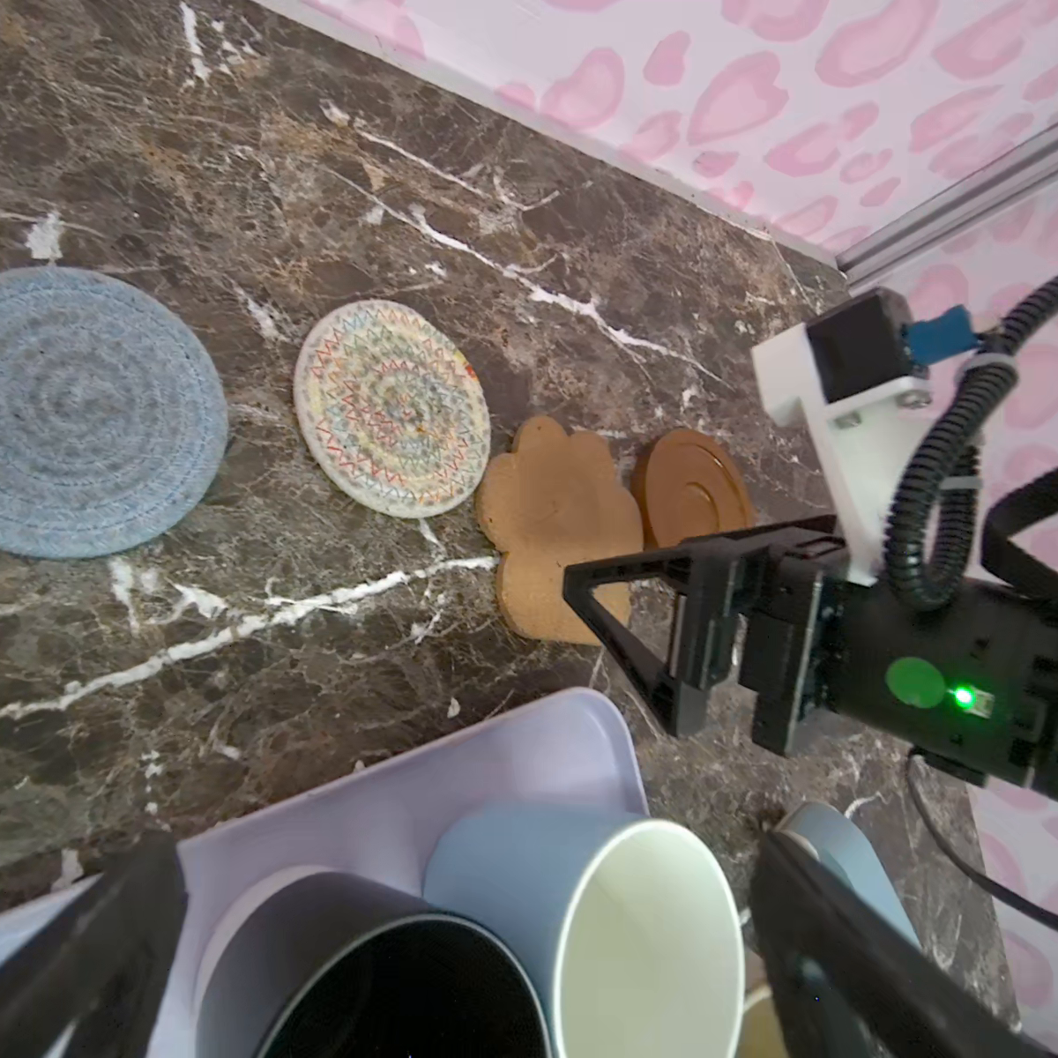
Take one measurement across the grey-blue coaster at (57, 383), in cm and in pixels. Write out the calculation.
Real size ~ 10.6 cm
Edges: (59, 557), (64, 268)
Apparent size = sqrt((64 - 59)**2 + (557 - 268)**2) = 289 px
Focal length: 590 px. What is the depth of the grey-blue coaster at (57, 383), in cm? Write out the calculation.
Depth = focal length * real size / apparent size = 590 * 10.6 / 289 = 21.6 cm
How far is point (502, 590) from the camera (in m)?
0.306
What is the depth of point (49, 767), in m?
0.202
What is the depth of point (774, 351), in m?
0.216
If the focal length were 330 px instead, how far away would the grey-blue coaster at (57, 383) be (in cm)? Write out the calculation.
Depth = focal length * real size / apparent size = 330 * 10.6 / 289 = 12.1 cm
